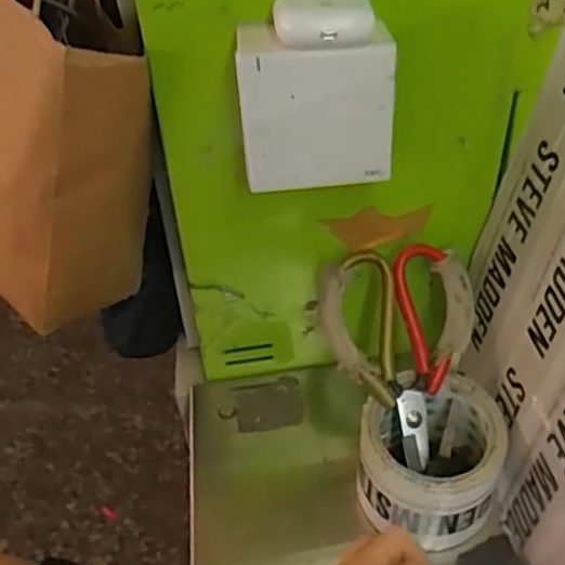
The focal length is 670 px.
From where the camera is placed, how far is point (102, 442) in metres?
1.417

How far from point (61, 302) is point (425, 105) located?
0.278m

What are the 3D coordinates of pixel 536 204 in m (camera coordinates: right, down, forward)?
(0.165, -0.051, 0.419)

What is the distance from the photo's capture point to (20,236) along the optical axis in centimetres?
43.7

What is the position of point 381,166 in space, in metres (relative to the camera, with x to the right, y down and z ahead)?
(0.058, -0.069, 0.386)

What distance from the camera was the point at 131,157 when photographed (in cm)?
41.4

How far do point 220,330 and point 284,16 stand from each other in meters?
0.278

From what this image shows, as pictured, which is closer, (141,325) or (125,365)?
(141,325)

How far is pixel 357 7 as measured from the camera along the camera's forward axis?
1.089 feet

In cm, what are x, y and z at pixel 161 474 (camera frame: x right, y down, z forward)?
(-22.4, 35.9, 135.5)

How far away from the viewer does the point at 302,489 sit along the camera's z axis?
0.780 m

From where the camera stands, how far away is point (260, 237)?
0.483m

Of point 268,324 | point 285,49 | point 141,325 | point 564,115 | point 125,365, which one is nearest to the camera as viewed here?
point 285,49

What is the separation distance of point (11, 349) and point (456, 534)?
4.592 feet

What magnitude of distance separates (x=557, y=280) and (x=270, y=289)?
8.45 inches

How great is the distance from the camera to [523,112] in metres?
0.424

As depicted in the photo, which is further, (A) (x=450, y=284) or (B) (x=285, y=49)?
(A) (x=450, y=284)

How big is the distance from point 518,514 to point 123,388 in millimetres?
1203

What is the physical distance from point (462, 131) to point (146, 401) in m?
1.205

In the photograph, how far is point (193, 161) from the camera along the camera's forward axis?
0.440 meters

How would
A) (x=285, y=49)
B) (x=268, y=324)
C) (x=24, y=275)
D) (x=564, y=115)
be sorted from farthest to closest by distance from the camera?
(x=268, y=324) > (x=24, y=275) > (x=564, y=115) > (x=285, y=49)

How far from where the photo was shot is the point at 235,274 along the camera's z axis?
505mm

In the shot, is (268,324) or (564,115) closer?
(564,115)
